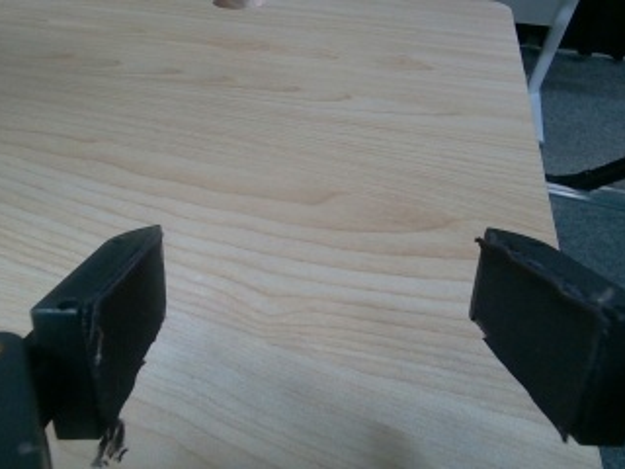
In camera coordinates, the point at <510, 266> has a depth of 8.8 cm.
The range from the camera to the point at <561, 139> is 139.7 cm.
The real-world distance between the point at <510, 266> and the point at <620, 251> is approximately 118.3 cm.
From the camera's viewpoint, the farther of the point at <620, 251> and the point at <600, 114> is the point at <600, 114>.
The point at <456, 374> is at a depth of 13.6 cm.
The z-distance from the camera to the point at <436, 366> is 13.7 cm.
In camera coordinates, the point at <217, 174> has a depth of 20.2 cm.
